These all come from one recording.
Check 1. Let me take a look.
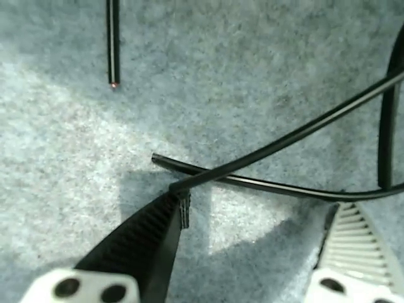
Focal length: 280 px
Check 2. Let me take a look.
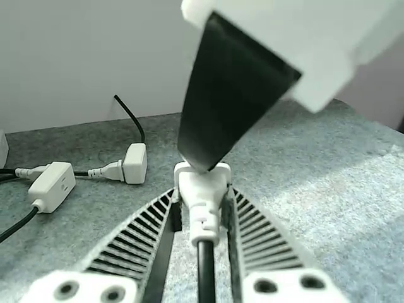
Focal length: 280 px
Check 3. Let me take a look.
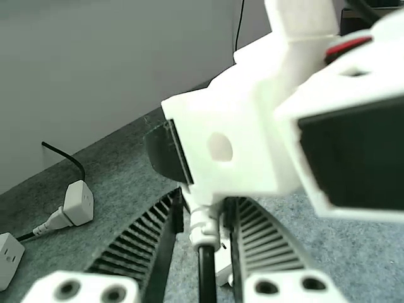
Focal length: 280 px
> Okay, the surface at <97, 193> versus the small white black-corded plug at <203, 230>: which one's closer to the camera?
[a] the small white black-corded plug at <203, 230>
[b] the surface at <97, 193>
[a]
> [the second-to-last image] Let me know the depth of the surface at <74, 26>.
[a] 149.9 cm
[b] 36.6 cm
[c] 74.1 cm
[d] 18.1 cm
[b]
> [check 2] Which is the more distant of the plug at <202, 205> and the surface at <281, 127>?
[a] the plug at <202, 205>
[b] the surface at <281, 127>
[b]
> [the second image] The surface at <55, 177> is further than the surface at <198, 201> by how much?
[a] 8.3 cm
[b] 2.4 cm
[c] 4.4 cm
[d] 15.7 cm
[d]
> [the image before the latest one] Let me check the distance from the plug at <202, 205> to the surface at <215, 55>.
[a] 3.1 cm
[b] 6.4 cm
[b]
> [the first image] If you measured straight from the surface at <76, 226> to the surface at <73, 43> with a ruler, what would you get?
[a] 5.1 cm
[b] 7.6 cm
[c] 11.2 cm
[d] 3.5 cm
[b]
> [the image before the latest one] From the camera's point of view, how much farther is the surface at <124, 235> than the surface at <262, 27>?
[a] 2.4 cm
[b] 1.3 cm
[a]
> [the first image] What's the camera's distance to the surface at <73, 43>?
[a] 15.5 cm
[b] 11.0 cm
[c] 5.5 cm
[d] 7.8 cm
[b]
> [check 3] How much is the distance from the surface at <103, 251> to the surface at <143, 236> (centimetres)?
1.4 cm
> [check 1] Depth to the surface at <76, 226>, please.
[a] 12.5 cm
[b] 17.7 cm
[a]
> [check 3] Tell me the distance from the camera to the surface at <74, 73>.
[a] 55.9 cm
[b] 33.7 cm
[a]
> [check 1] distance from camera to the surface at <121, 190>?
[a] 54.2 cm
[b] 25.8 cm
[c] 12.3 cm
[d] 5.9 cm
[c]
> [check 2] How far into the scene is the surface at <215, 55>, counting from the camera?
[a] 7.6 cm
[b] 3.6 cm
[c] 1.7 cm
[a]
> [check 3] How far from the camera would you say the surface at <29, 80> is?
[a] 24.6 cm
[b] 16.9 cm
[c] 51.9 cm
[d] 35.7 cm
[c]
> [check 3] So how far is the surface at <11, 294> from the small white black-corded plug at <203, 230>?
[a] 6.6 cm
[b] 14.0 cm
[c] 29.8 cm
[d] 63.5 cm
[c]
